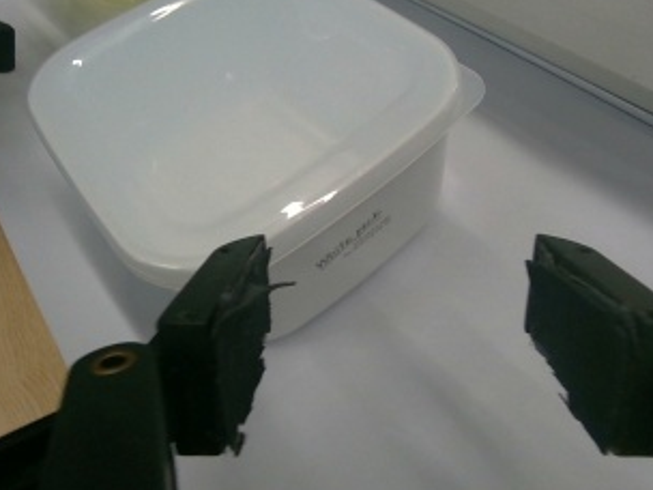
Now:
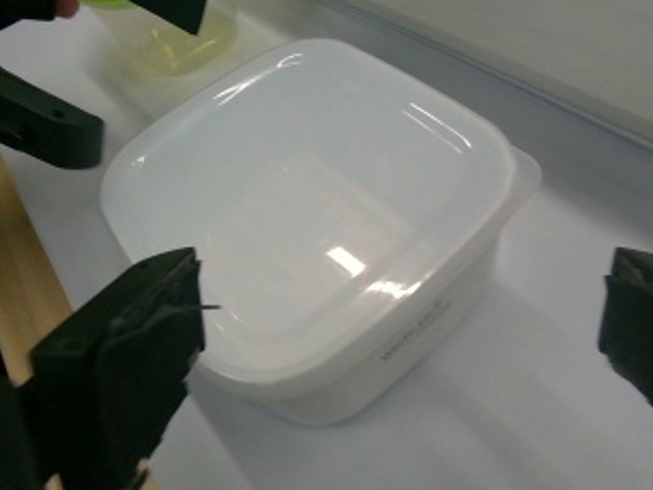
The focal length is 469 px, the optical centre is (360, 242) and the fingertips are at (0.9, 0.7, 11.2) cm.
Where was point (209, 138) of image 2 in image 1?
[145, 50]
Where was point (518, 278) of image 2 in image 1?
[465, 211]
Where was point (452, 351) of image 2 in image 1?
[392, 277]
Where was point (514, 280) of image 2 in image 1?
[460, 212]
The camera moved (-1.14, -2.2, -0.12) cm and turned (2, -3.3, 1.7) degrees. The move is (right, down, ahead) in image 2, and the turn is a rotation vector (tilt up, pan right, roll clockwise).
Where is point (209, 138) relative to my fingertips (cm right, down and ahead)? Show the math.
In image 1: (145, 50)
Lens distortion: small
With the camera's turn undone = (145, 50) rotated by (-2, 3.3, -1.7) degrees = (174, 79)
Disparity in y = 79 − 138 = -59 px
Pixels from centre = 79 − 242 = -163 px
Depth = (focal length × move down − pixels from centre × move ahead) / disparity = (469 × (-2.2) − (-163) × (-0.12)) / (-59) = (-1031.8 − 19.56) / (-59) = -1051.36 / (-59) = 17.8 cm
Right of the camera = (x − centre x) × depth / focal length = (209 − 360) × 17.8 / 469 = -5.7 cm
Down from the camera = (y − centre y) × depth / focal length = (138 − 242) × 17.8 / 469 = -3.9 cm
From the fingertips = (right, down, depth) − fingertips = (-5.7, -3.9, 17.8) − (0.9, 0.7, 11.2) = (-6.6, -4.6, 6.6) cm
Between the fingers? no
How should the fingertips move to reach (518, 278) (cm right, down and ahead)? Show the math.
In image 1: (465, 211)
Lens distortion: small
With the camera's turn undone = (465, 211) rotated by (-2, 3.3, -1.7) degrees = (493, 224)
Disparity in y = 224 − 278 = -54 px
Pixels from centre = 224 − 242 = -18 px
Depth = (focal length × move down − pixels from centre × move ahead) / disparity = (469 × (-2.2) − (-18) × (-0.12)) / (-54) = (-1031.8 − 2.16) / (-54) = -1033.96 / (-54) = 19.1 cm
Right of the camera = (x − centre x) × depth / focal length = (518 − 360) × 19.1 / 469 = 6.4 cm
Down from the camera = (y − centre y) × depth / focal length = (278 − 242) × 19.1 / 469 = 1.5 cm
From the fingertips = (right, down, depth) − fingertips = (6.4, 1.5, 19.1) − (0.9, 0.7, 11.2) = (5.5, 0.8, 7.9) cm
Between the fingers? no
